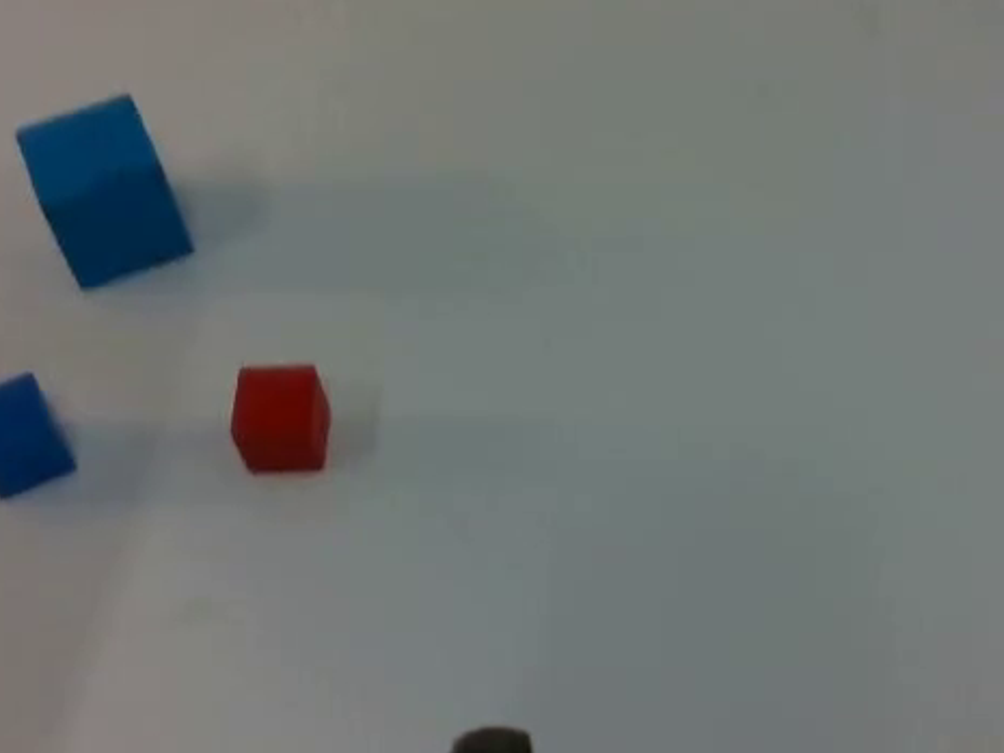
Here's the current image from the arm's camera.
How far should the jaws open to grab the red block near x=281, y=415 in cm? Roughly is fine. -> 4
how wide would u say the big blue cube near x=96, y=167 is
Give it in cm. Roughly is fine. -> 5
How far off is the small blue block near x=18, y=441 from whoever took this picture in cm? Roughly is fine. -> 48
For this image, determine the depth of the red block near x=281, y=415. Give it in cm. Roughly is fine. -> 49
